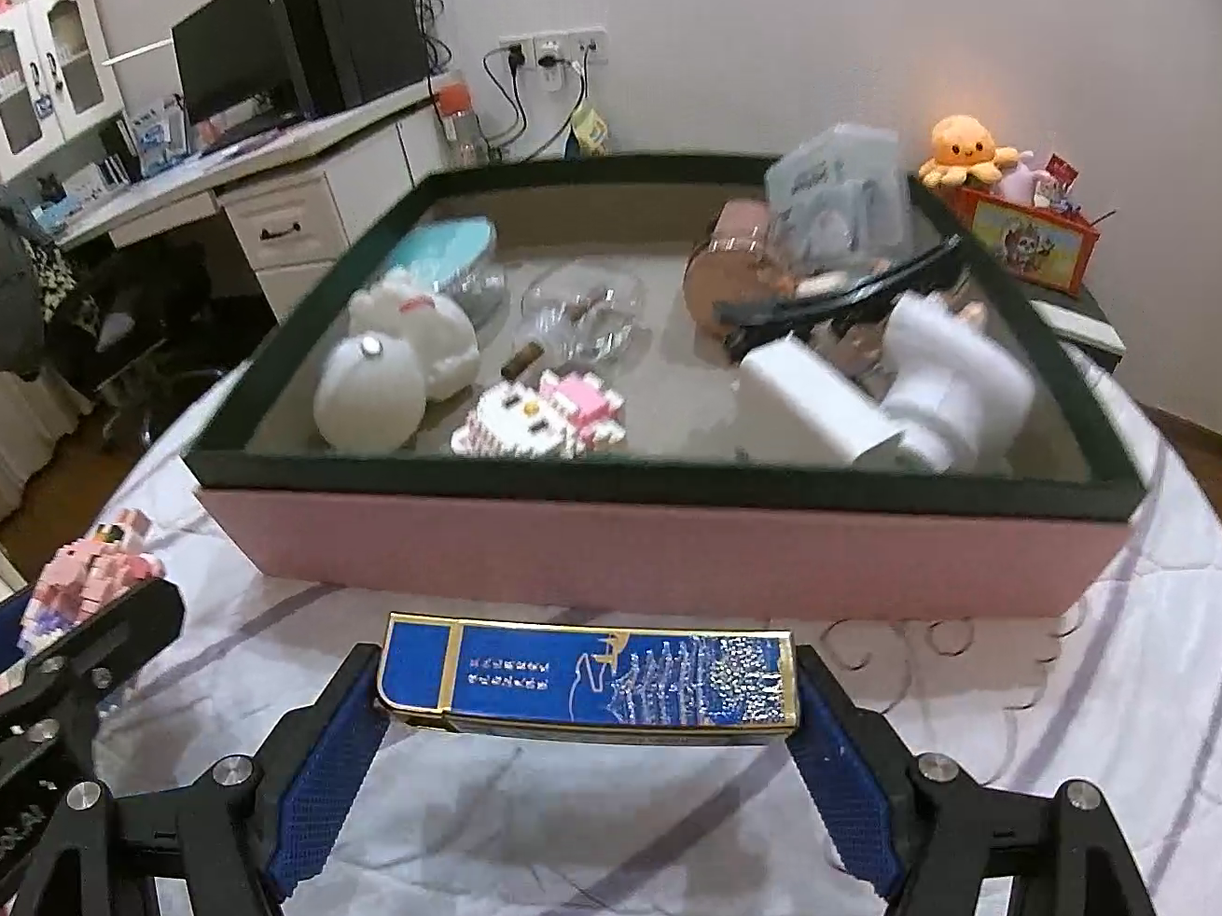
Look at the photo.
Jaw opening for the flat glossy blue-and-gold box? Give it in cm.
About 2.1 centimeters.
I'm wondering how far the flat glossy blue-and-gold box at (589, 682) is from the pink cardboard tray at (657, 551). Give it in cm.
About 4.8 centimeters.
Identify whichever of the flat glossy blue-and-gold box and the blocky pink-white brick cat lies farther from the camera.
The blocky pink-white brick cat.
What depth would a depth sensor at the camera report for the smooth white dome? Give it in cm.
About 18.5 centimeters.
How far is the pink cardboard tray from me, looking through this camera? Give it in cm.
About 14.0 centimeters.
